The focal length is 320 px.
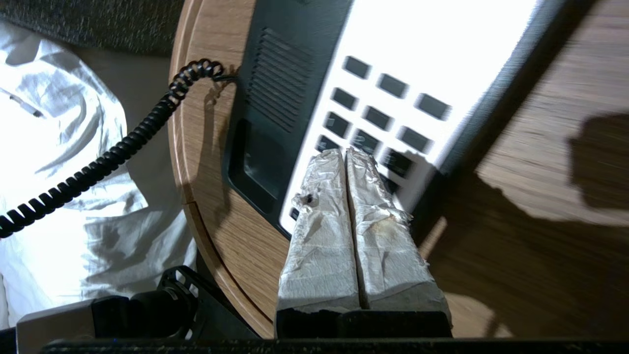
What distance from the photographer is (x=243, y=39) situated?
0.831 feet

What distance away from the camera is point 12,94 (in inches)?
18.94

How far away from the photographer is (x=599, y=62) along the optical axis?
0.129 metres

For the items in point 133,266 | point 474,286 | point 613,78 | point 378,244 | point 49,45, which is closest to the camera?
point 378,244

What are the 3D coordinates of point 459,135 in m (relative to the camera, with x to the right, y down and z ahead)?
(0.059, -0.017, 0.129)

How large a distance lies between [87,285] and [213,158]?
53.1 cm

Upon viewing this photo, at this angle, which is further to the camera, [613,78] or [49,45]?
[49,45]

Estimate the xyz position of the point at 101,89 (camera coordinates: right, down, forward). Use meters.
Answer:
(-0.343, -0.140, 0.501)

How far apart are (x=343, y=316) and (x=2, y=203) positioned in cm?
77.2

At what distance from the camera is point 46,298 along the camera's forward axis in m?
0.646

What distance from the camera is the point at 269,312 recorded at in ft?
0.940

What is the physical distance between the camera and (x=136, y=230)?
66.1cm

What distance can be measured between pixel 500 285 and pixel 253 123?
17.6 centimetres

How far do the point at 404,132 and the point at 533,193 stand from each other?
72mm

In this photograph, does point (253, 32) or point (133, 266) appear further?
point (133, 266)

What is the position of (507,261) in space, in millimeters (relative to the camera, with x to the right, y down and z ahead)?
(101, 45, 164)

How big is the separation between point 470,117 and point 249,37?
0.139m

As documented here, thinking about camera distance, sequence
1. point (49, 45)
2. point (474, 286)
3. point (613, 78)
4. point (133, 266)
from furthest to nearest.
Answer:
point (133, 266), point (49, 45), point (474, 286), point (613, 78)

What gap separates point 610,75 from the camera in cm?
12.8

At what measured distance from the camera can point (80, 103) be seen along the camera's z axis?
51.9 cm

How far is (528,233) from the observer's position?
156mm

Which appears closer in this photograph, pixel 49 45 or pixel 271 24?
pixel 271 24

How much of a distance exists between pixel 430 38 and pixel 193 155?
0.844ft
